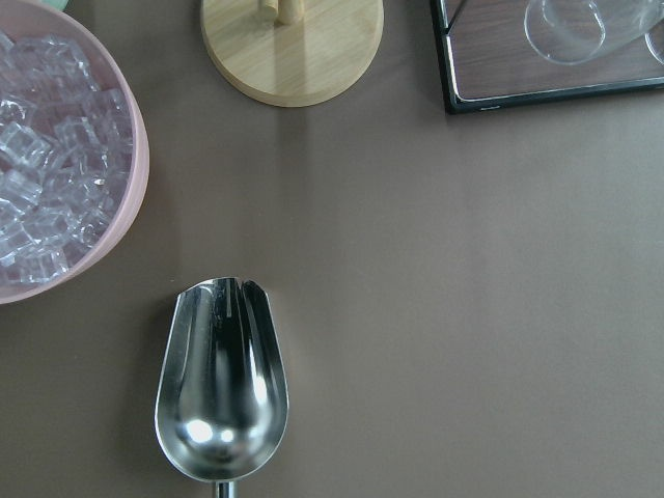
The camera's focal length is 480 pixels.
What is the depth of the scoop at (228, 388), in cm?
35.2
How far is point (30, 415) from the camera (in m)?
0.380
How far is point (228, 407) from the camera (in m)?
0.355
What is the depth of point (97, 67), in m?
0.330
